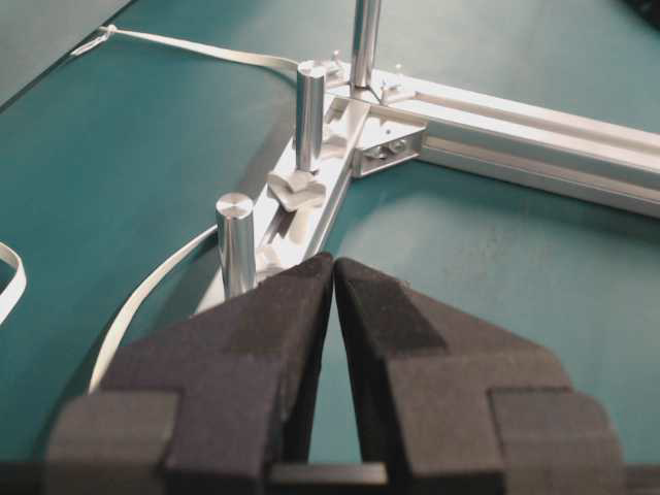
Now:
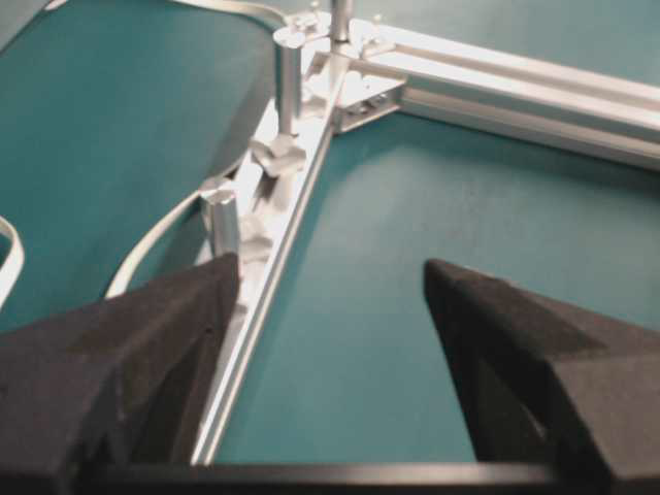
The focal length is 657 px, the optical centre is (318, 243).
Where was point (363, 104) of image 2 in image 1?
[382, 150]
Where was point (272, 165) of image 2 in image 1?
[289, 199]
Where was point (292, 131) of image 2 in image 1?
[311, 167]
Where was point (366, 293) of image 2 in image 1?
hidden
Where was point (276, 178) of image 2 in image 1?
[293, 213]
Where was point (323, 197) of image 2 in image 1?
[339, 239]
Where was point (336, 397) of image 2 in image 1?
[351, 443]
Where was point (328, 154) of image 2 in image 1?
[345, 196]
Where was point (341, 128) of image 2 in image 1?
[360, 172]
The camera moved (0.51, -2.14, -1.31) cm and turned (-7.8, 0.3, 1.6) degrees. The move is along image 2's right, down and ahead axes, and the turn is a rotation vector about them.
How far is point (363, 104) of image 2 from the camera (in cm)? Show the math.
Match in image 1: (382, 150)
Lens distortion: small
Corrected for the turn = (382, 150) rotated by (7.8, -0.3, -1.6) degrees = (376, 55)
Disparity in y = 55 - 104 = -49 px
Pixels from centre = 55 - 243 = -188 px
Depth = (focal length * move down - pixels from centre * move ahead) / disparity = (657 * (-2.14) - (-188) * (-1.31)) / (-49) = (-1405.98 - 246.28) / (-49) = -1652.26 / (-49) = 33.7 cm
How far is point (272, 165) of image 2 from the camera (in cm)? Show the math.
Match in image 1: (289, 199)
Lens distortion: small
Corrected for the turn = (289, 199) rotated by (7.8, -0.3, -1.6) degrees = (282, 109)
Disparity in y = 109 - 165 = -56 px
Pixels from centre = 109 - 243 = -134 px
Depth = (focal length * move down - pixels from centre * move ahead) / disparity = (657 * (-2.14) - (-134) * (-1.31)) / (-56) = (-1405.98 - 175.54) / (-56) = -1581.52 / (-56) = 28.2 cm
